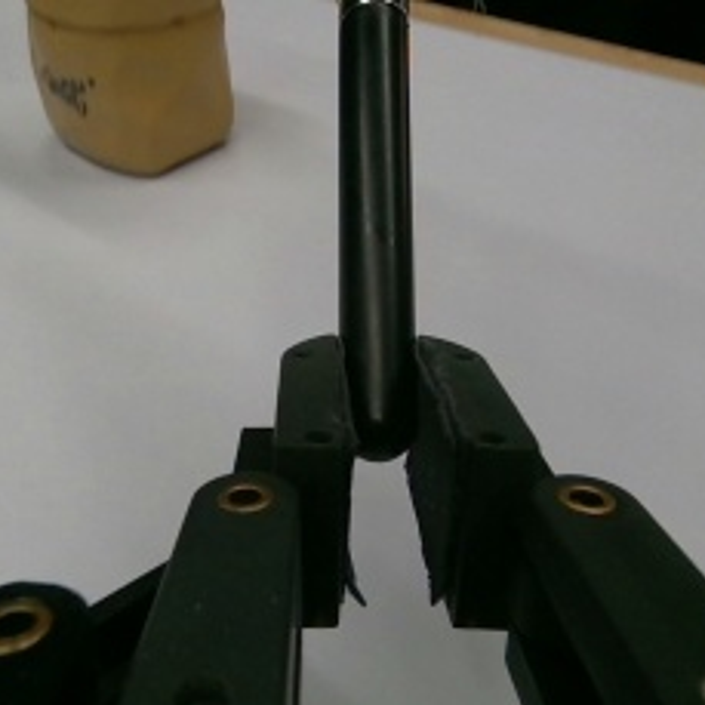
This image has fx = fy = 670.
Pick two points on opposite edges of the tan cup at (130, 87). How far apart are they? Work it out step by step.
Physical span ≈ 7.6 cm
Opposite edges: (38, 87), (229, 87)
Apparent span = 229 - 38 = 191 px
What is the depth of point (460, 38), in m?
0.390
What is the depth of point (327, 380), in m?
0.082
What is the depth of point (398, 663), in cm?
13.3
